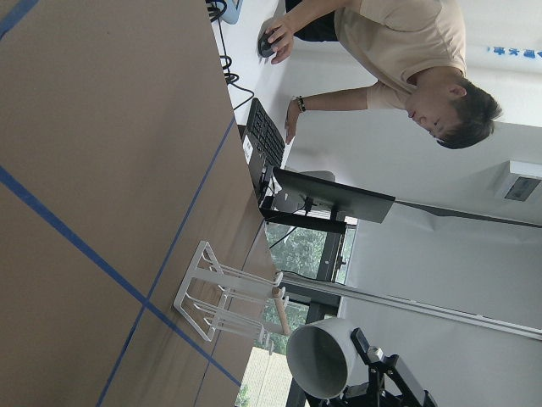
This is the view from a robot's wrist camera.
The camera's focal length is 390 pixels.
How far is pixel <425, 158> from where the picture was taken? Reply in plain English. I'd say 2.52 m.
dist pixel <363, 349> to pixel <247, 103>? Reply in plain English. Roughly 0.83 m.
Tell me the distance from the viewpoint to pixel <126, 335>. Reply in plain English. 0.55 m from the camera.
From where this photo was taken, how far away is pixel <247, 103>? Reply in plain English. It's 1.14 m away.
Tell me the distance from the camera to pixel <44, 338>. Reply in plain English. 0.40 m from the camera.
Which is closer to where the photo was taken from, pixel <449, 115> or pixel <363, 349>? Reply in plain English. The closer one is pixel <363, 349>.
